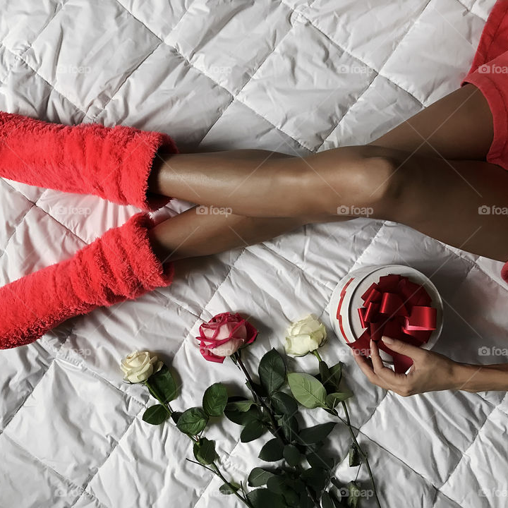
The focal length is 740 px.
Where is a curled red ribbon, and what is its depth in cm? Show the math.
Position in the image: (395, 317)
Endpoints: (395, 370), (407, 278)
Apparent size = √((407 - 395)² + (370 - 278)²) = 93 px
Real size ≈ 13.1 cm
Distance from the camera = focal length × real size / apparent size = 740 × 13.1 / 93 = 104.2 cm
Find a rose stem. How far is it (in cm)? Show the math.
Position in the image: (267, 410)
Endpoints: (235, 354), (314, 498)
Apparent size = √((314 - 235)² + (498 - 354)²) = 164 px
Real size ≈ 25.4 cm
Distance from the camera = focal length × real size / apparent size = 740 × 25.4 / 164 = 114.6 cm
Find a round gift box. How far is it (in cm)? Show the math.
Position in the image: (354, 301)
Endpoints: (327, 307), (439, 294)
Apparent size = √((439 - 327)² + (307 - 294)²) = 113 px
Real size ≈ 16.4 cm
Distance from the camera = focal length × real size / apparent size = 740 × 16.4 / 113 = 107.4 cm
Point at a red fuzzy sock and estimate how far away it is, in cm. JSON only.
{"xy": [70, 156], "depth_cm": 109.9}
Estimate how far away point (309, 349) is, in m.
1.115
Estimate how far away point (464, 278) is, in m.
1.183
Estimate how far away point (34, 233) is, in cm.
117.9
